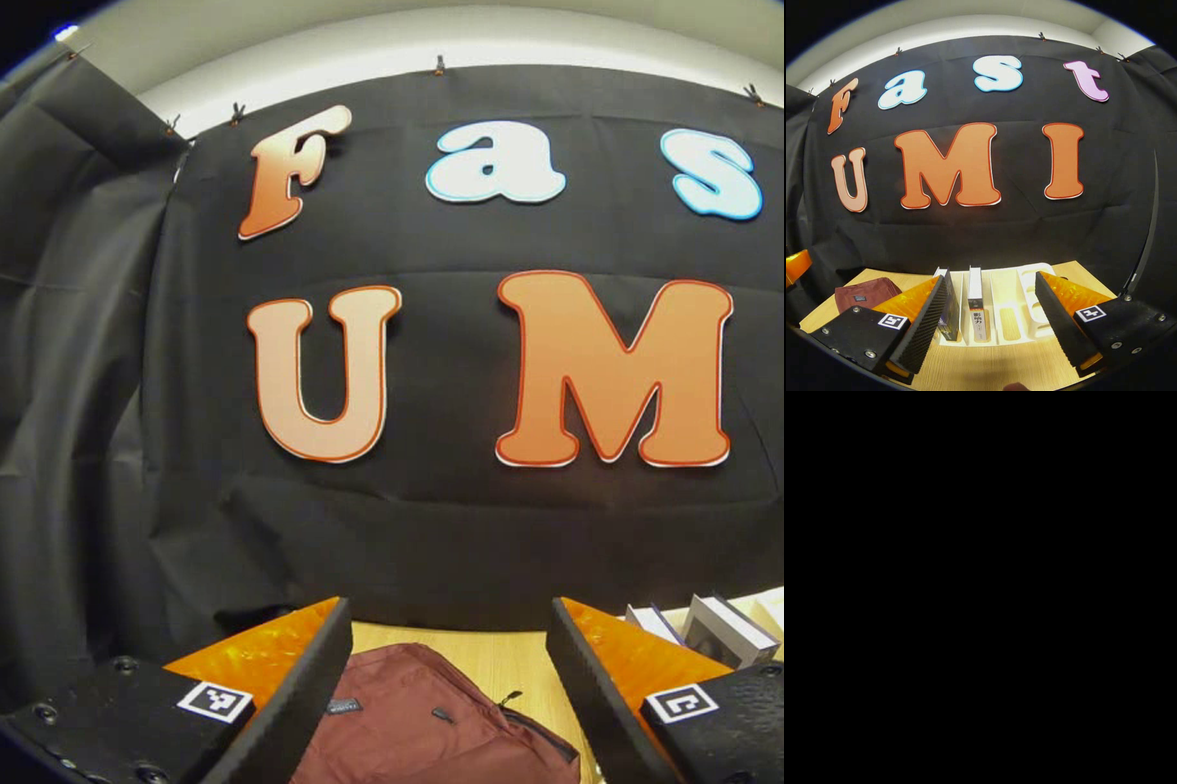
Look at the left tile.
Let me know how far beyond the point at (692, 383) the point at (344, 459) sits along the viewing direction. Give it in millimeters. Answer in JSON.

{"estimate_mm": 160}

The point at (539, 363): less than 1000mm from camera? Answer in JSON.

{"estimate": true}

Camera-to-point at (352, 390) range? Give it in millimeters. Answer in JSON.

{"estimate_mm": 638}

